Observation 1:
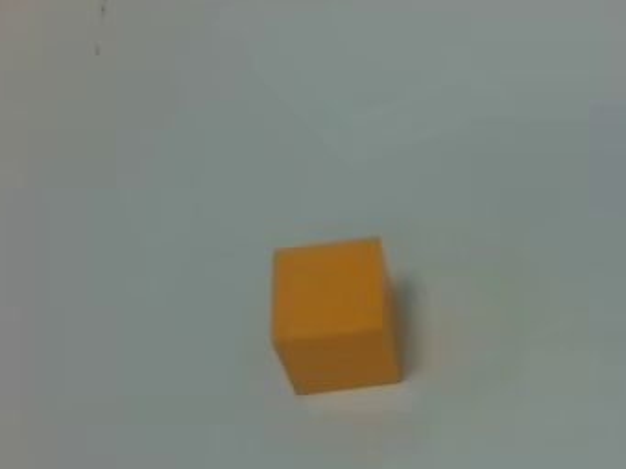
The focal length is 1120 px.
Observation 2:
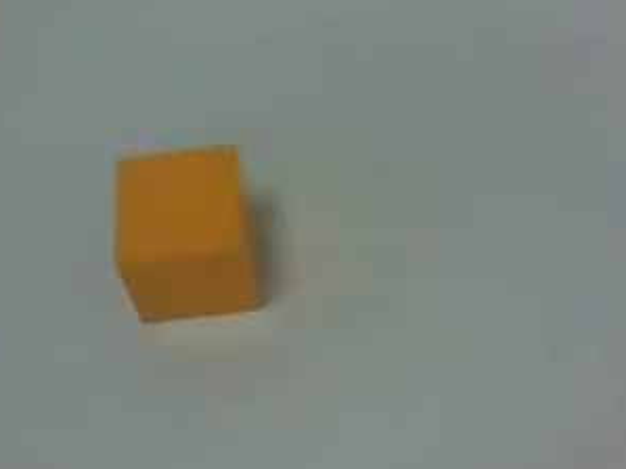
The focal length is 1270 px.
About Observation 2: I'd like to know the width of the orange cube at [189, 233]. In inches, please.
approximately 1.4 inches
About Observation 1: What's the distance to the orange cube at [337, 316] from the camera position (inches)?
approximately 13.0 inches
